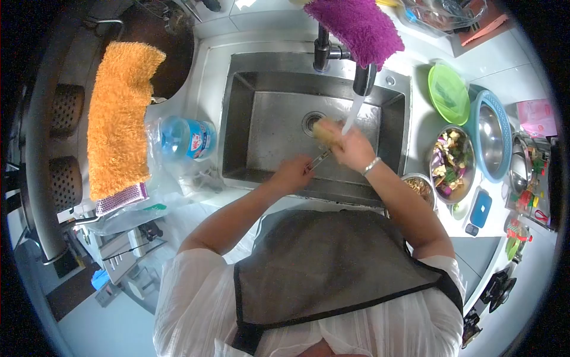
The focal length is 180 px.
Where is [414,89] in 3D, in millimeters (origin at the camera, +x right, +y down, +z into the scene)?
(426, -316, 415)

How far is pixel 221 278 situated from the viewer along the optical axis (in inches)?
8.71

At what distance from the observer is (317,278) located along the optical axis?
20.8 centimetres

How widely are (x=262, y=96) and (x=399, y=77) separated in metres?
0.551

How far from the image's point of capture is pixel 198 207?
1690 mm

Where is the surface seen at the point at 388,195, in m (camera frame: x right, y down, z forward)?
(0.216, 0.020, 0.334)

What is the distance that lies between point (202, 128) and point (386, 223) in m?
0.520

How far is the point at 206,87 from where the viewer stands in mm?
516

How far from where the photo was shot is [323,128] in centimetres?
41.0

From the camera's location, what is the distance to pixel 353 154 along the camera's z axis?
38.1cm

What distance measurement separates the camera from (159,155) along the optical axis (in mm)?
238

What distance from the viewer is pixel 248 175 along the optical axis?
0.777 m

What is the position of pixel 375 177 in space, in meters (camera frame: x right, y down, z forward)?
(0.197, -0.020, 0.359)

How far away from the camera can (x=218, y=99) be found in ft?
1.706
